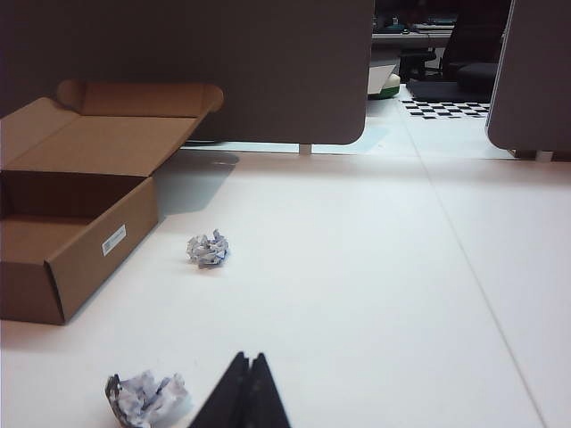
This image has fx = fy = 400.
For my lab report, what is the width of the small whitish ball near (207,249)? Approximately 1.7 inches
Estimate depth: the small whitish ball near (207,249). Approximately 16.1 inches
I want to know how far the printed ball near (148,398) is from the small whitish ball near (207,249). Approximately 6.7 inches
